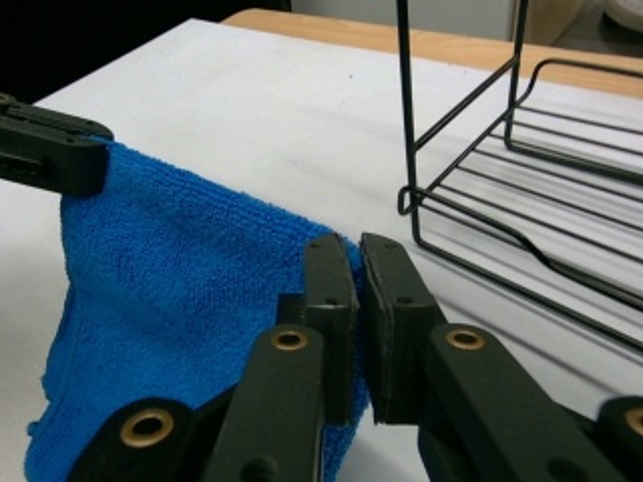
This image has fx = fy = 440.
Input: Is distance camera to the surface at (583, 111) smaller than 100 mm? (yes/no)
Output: No.
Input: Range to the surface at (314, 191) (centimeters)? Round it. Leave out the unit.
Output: 30
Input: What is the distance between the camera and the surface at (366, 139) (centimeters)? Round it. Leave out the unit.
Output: 34
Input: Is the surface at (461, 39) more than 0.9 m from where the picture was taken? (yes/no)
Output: No.
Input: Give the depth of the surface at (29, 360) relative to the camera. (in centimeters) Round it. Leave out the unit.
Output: 25
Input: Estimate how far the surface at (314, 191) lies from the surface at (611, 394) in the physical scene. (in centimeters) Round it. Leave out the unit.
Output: 20
